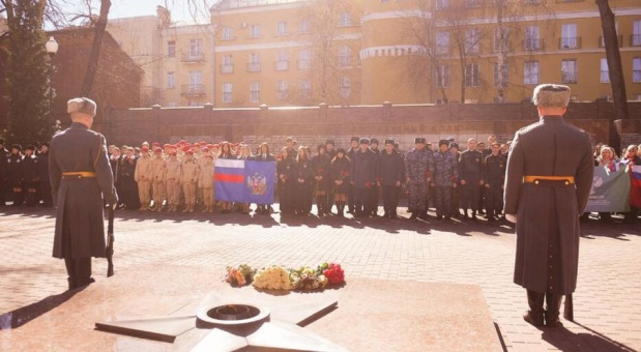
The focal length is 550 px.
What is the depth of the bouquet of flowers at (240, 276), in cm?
506.6
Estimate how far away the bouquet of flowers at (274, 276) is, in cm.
490.6
